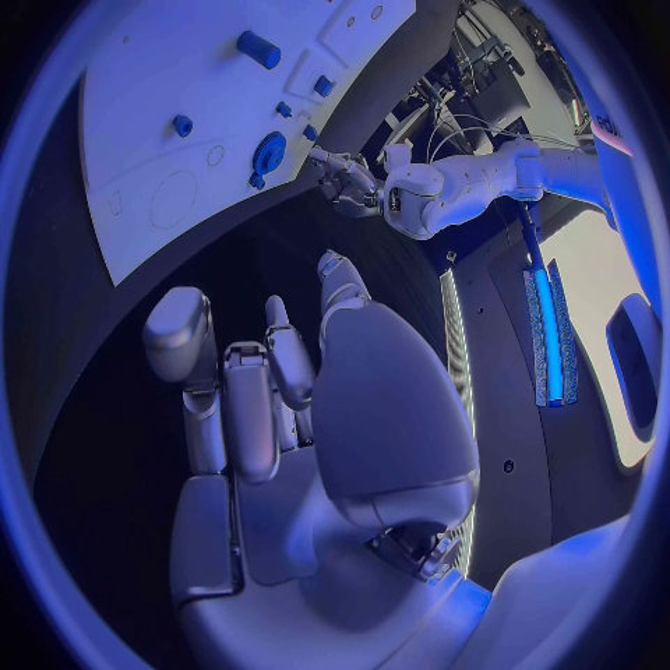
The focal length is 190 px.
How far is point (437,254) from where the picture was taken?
The range from the camera to point (437,254) is 249 cm.
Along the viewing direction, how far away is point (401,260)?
Point (401,260) lies at roughly 182 cm from the camera.
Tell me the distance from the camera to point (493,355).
In this image, the depth of point (493,355) is roughly 126 cm.
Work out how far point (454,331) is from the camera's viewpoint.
From the look of it, point (454,331) is 184 cm from the camera.
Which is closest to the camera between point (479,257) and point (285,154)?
Between point (479,257) and point (285,154), the one more in the foreground is point (285,154).
